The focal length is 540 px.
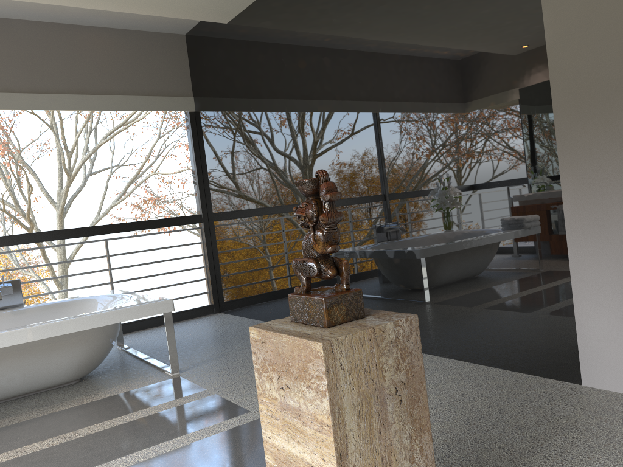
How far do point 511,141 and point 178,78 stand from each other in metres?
3.98

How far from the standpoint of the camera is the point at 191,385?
3.32 meters

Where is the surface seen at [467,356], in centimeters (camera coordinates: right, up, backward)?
(90, -74, -311)

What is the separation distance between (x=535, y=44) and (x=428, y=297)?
1.53 meters

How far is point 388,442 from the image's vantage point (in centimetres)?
123

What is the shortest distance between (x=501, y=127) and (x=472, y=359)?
1.31 meters

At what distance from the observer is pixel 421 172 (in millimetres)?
3228

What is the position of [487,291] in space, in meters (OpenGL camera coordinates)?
(0.96, -0.35, -2.94)

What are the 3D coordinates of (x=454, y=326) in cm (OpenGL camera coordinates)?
(84, -58, -316)

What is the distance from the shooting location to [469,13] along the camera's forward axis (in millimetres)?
2824

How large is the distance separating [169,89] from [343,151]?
2642mm

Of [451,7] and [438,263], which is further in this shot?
[438,263]

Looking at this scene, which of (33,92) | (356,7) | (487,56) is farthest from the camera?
(33,92)

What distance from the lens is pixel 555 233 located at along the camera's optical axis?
2.58 meters

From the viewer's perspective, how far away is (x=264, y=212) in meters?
4.81

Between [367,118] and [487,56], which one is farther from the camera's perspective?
[367,118]

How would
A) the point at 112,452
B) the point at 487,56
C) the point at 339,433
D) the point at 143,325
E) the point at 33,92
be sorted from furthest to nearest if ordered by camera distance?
the point at 143,325
the point at 33,92
the point at 487,56
the point at 112,452
the point at 339,433

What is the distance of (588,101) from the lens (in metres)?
2.38

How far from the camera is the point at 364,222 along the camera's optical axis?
3.71 m

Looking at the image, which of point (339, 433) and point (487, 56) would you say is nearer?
point (339, 433)

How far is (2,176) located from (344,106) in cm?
1380

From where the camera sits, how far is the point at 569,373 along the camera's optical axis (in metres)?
2.60

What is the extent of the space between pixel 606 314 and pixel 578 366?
0.31 metres
